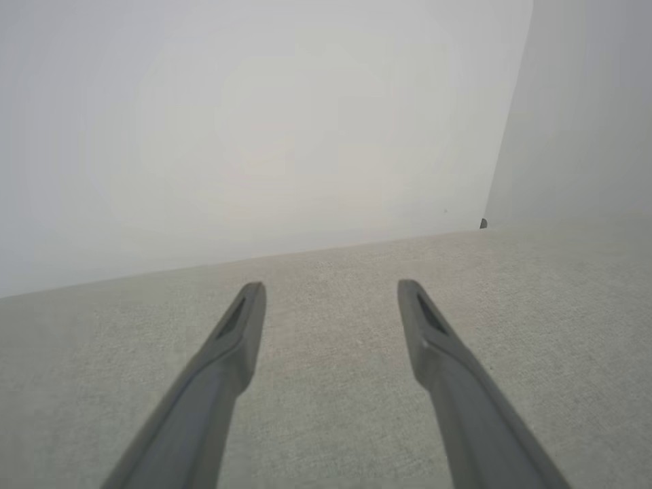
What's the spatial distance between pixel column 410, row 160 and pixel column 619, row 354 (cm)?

43.8 centimeters

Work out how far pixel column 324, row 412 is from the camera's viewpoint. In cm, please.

21.0 centimeters

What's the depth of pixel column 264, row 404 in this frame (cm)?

21.7 centimeters

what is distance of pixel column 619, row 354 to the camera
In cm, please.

24.1 centimeters

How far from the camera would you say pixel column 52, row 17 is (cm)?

37.1 centimeters

